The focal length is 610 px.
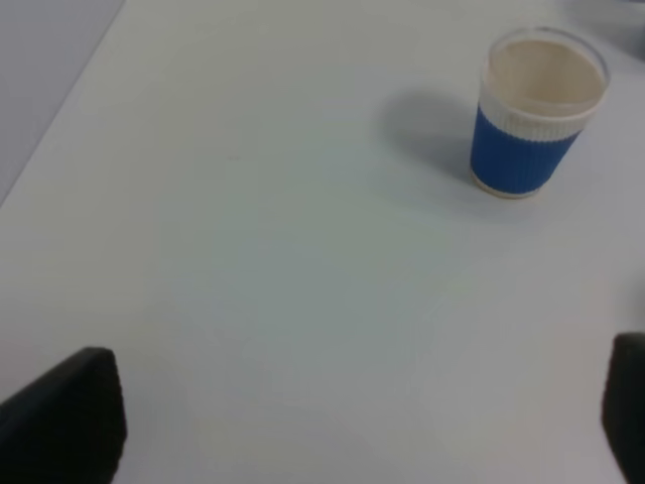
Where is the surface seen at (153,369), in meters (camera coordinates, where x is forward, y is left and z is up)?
(0.349, 0.099, -0.070)

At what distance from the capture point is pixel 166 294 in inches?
14.98

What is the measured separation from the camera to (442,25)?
0.526 meters

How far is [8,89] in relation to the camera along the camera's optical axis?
1.378ft

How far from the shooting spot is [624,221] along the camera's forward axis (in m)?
0.414

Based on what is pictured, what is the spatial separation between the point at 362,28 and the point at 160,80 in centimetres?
17.5

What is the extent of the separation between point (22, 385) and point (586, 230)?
1.177ft

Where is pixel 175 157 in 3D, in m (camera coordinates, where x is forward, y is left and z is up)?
(0.451, 0.112, 0.065)

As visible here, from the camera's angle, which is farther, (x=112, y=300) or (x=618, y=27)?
(x=618, y=27)

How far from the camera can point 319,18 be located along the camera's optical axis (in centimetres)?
53.3

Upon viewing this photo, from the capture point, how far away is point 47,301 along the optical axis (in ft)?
1.227

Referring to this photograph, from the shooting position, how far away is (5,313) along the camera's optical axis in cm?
36.8

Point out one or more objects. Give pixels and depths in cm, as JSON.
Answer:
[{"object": "blue paper cup", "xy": [534, 121], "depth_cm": 35.0}]

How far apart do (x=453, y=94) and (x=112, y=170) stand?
10.39 inches

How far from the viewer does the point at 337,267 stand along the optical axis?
397 millimetres

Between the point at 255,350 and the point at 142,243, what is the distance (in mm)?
111

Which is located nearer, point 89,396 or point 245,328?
point 89,396

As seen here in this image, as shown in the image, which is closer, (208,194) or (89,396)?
(89,396)
